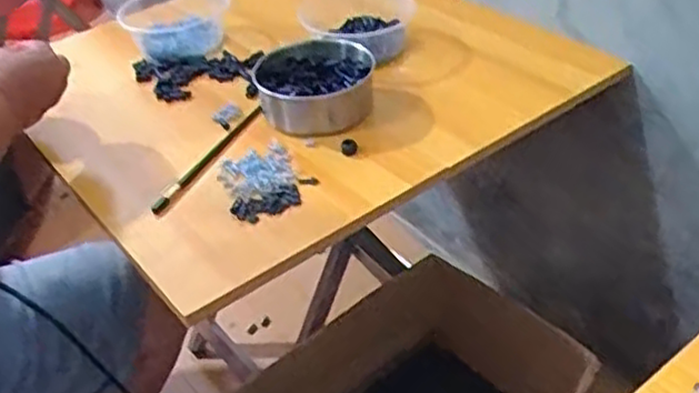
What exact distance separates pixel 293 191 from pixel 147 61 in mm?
378

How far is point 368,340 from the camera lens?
1.047 m

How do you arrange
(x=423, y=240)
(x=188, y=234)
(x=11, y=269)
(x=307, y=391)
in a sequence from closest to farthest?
(x=188, y=234), (x=11, y=269), (x=307, y=391), (x=423, y=240)

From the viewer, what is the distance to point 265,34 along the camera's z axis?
1112mm

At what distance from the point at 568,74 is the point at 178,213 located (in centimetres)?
55.4

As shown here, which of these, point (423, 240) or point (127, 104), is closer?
point (127, 104)

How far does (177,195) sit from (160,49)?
293 mm

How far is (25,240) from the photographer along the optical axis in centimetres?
125.8

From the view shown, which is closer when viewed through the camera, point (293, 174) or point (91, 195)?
point (293, 174)

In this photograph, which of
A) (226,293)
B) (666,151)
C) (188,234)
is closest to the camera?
(226,293)

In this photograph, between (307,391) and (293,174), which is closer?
(293,174)

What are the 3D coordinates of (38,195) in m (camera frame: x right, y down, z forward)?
(-0.485, -0.001, 1.176)

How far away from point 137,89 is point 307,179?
401 mm

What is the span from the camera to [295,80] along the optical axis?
2.875 feet

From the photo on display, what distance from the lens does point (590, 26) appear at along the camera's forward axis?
951 mm

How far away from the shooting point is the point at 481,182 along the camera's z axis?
4.223 ft

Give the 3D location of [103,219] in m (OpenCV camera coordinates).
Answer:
(-0.305, 0.028, 0.936)

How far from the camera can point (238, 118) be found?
2.844ft

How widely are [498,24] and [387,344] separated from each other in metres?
0.480

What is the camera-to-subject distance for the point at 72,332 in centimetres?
78.5

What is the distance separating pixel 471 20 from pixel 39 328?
64.2cm

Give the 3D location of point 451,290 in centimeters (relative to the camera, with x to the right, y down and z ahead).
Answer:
(15.3, 14.1, 112.7)

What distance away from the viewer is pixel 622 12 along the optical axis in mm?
902
